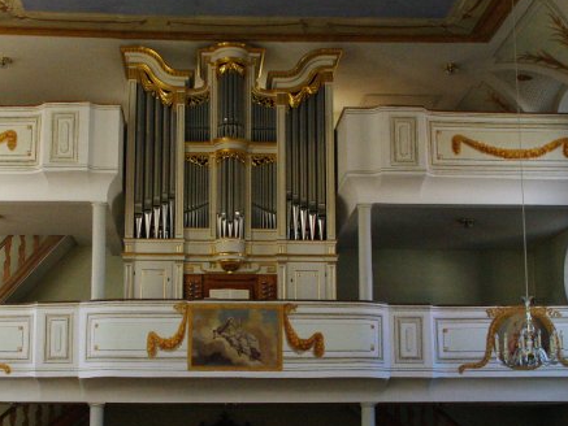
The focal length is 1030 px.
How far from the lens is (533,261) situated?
2148 cm

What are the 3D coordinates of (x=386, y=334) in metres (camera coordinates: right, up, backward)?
(1.57, -1.87, -15.81)

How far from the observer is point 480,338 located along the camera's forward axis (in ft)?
52.9

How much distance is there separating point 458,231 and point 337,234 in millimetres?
2814

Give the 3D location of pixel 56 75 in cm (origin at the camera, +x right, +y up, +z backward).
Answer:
(-427, 256, -1929)

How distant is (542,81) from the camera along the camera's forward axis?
65.0 feet

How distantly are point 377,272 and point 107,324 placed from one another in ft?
26.0

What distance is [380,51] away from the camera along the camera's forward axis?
18.6 metres

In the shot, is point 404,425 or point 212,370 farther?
point 404,425

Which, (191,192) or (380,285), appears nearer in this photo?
(191,192)

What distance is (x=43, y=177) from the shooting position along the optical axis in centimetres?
1637

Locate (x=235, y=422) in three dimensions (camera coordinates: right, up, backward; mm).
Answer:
(-962, -4206, -20379)

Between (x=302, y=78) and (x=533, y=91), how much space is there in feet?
16.0

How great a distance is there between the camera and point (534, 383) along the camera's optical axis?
16248 millimetres

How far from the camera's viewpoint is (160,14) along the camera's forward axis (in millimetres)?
17489

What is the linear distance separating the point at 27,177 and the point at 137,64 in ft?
9.36

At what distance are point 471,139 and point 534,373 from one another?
389cm

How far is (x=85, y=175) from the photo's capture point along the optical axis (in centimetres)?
1642

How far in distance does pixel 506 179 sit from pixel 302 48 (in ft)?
14.1

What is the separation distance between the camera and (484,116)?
1710 cm

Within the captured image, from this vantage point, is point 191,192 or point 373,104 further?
point 373,104
